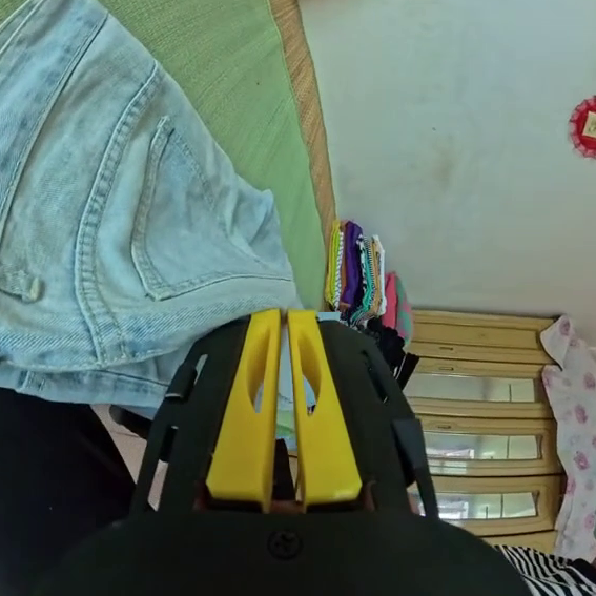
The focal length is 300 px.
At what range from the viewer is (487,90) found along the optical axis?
2.691 feet

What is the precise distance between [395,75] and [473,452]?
2.361m

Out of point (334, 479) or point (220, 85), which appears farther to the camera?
point (220, 85)

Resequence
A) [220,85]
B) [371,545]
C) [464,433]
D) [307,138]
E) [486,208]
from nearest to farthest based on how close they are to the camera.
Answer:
[371,545], [220,85], [307,138], [486,208], [464,433]

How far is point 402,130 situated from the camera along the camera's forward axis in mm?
1096

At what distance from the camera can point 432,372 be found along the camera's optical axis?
6.854 ft

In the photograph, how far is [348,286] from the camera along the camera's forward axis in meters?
1.466

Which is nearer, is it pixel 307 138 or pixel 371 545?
pixel 371 545

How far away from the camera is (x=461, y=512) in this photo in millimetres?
1644

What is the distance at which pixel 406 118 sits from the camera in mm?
1039

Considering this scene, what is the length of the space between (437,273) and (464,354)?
0.705m

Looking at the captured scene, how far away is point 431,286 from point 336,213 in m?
0.960

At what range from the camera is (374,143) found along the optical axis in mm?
1186

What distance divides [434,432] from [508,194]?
1.669 m

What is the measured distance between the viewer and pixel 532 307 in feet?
6.522

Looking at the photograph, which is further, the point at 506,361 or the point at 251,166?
the point at 506,361

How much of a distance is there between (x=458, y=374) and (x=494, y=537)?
4.342 ft

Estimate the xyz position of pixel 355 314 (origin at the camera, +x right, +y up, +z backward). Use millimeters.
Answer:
(290, -81, -1468)

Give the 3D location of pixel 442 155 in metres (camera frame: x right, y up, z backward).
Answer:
(0.633, 0.636, -1.147)

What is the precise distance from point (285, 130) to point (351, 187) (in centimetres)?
80.0

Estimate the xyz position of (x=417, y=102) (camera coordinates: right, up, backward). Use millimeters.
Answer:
(464, 761, -965)

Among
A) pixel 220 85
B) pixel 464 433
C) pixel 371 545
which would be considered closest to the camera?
pixel 371 545

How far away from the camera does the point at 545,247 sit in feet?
4.655
